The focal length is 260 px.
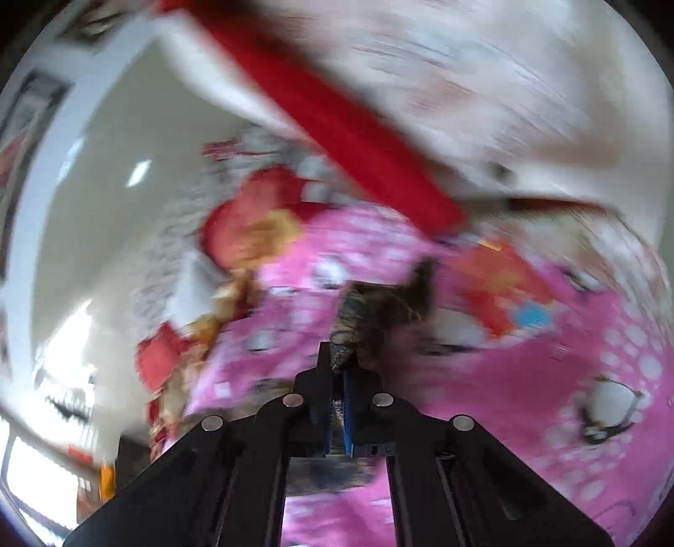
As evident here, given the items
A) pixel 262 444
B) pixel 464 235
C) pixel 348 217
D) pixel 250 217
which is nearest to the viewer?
pixel 262 444

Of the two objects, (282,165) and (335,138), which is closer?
(335,138)

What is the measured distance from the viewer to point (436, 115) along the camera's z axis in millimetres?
169

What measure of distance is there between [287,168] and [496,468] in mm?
878

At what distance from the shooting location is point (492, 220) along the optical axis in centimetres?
24.9

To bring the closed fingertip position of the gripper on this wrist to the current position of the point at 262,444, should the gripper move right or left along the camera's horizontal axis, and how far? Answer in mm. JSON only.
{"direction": "left", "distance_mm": 21}

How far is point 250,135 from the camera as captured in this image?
33.72 inches

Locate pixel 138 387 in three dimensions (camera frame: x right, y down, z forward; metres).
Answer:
(-1.316, 0.692, 1.222)

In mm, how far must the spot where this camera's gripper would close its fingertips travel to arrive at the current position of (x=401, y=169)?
183

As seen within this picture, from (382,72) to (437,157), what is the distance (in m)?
0.098

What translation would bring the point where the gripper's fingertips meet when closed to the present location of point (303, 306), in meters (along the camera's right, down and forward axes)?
(-0.052, -0.001, 0.256)

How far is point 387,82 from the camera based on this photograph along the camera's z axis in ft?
0.513

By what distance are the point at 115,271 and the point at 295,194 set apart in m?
1.035

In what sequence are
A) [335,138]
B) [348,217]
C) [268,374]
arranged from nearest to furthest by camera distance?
[335,138] < [268,374] < [348,217]

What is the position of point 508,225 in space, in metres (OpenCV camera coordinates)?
(0.183, -0.062, 0.231)

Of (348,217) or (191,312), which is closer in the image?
(348,217)

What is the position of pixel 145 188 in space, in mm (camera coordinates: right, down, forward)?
(-922, -453, 925)

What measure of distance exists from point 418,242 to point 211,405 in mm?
391

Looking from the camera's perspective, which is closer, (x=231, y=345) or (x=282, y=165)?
(x=231, y=345)

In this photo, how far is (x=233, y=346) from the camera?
393mm

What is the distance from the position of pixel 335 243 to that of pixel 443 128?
8.88 inches

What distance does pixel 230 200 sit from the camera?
0.869 m

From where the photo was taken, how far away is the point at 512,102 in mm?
120

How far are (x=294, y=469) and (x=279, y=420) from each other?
18.7 cm

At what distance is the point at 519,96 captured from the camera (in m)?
0.111

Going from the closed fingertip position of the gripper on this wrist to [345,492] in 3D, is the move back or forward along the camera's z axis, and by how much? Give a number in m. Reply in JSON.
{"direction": "forward", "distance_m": 0.048}

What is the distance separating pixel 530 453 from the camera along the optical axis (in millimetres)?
99
